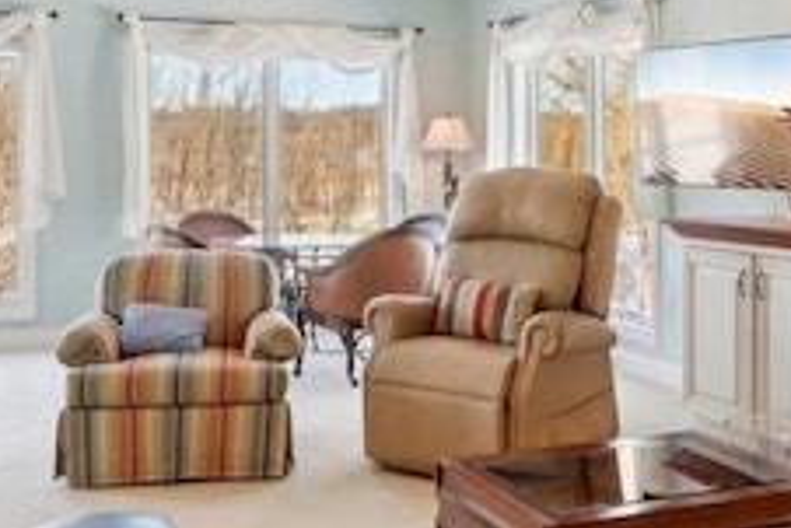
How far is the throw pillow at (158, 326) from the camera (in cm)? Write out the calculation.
Endpoints: (118, 329), (208, 329)
Actual span ≈ 35.0 cm
Apparent span = 208 − 118 = 90 px
Focal length ≈ 1160 px
Depth = focal length × actual span ÷ apparent span = 1160 × 35.0 ÷ 90 = 451.1 cm
